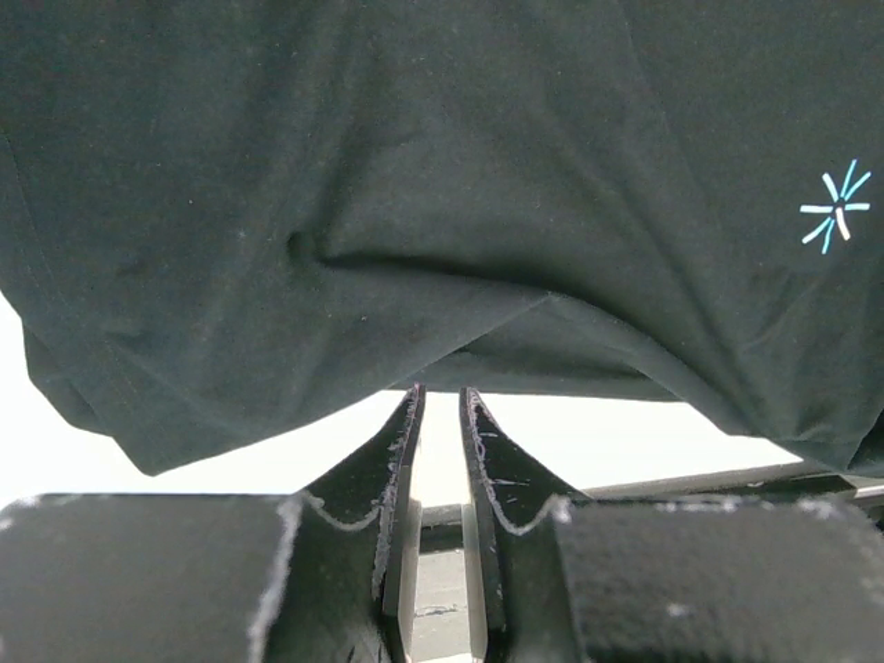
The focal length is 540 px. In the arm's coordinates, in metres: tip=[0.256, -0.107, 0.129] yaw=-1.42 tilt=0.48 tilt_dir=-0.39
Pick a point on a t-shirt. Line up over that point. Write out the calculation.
T-shirt: pixel (281, 213)
Where the gripper would land: (380, 272)
Error right in the picture ~ -0.039 m
Error up in the picture ~ 0.029 m
Picture right, in the arm's axes = (cos(yaw), sin(yaw)) = (cos(-1.42), sin(-1.42)) = (0.150, -0.989)
Picture up, in the arm's axes = (-sin(yaw), cos(yaw)) = (0.989, 0.150)
Move = error right * picture right + error up * picture up = -0.039 * (0.150, -0.989) + 0.029 * (0.989, 0.150) = (0.023, 0.043) m
Goal = tip + move = (0.256, -0.107) + (0.023, 0.043) = (0.279, -0.064) m
Length of the move = sqrt(0.023**2 + 0.043**2) = 0.049 m
Lined up already (within 0.02 m)? 0.049 >= 0.02, so no
